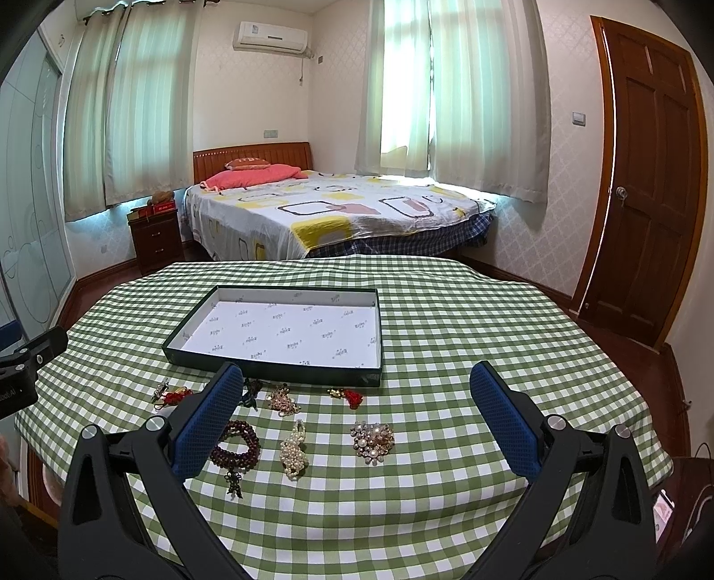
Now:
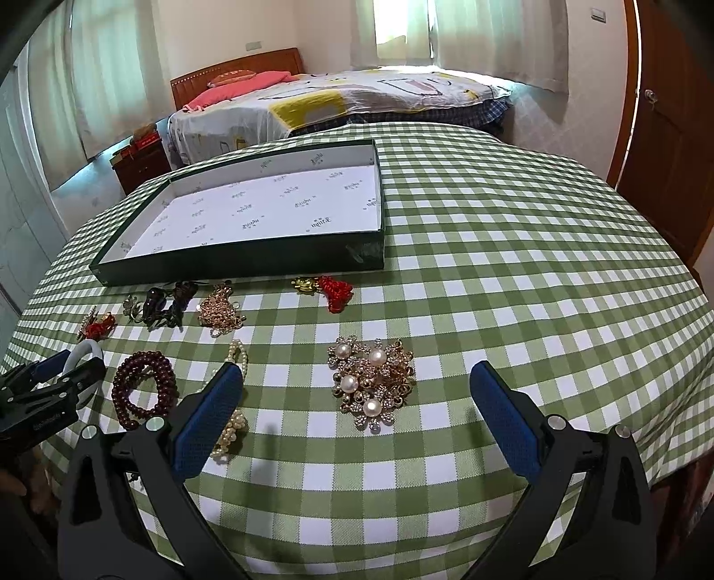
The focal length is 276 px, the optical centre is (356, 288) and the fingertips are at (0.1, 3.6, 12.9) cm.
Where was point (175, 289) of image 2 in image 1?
[247, 383]
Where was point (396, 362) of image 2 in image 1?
[385, 434]
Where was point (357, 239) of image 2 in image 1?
[366, 372]
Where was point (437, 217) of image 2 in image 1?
[413, 353]
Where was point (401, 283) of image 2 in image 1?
[389, 395]
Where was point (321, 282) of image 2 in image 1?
[345, 392]
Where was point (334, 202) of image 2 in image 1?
[348, 337]
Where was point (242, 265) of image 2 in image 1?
[293, 376]
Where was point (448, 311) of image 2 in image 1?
[413, 411]
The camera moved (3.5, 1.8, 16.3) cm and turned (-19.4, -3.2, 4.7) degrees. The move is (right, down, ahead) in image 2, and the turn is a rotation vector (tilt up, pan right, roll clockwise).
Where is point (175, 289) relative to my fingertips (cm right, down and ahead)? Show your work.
Match in image 1: (247, 383)
Lens distortion: too large to triangulate
Estimated depth ≈ 19.7 cm
Right of the camera ≈ -15.4 cm
Down from the camera ≈ 0.2 cm
From the fingertips = (right, down, depth) − fingertips = (-15.4, 0.2, 19.7) − (0.1, 3.6, 12.9) = (-15.5, -3.4, 6.8) cm
Is that point where the fingertips would close? no
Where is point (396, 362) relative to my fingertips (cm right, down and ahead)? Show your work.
Match in image 1: (385, 434)
Lens distortion: too large to triangulate
Estimated depth ≈ 13.6 cm
Right of the camera ≈ 2.0 cm
Down from the camera ≈ 3.8 cm
From the fingertips = (right, down, depth) − fingertips = (2.0, 3.8, 13.6) − (0.1, 3.6, 12.9) = (1.9, 0.2, 0.7) cm
Is that point where the fingertips would close? maybe
